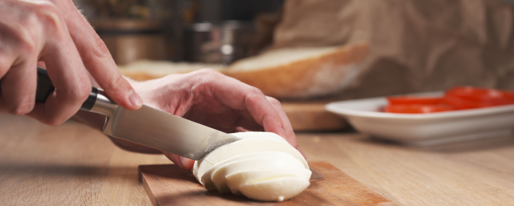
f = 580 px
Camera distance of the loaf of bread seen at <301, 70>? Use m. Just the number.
0.671
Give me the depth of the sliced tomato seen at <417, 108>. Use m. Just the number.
0.575
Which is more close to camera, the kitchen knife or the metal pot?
kitchen knife
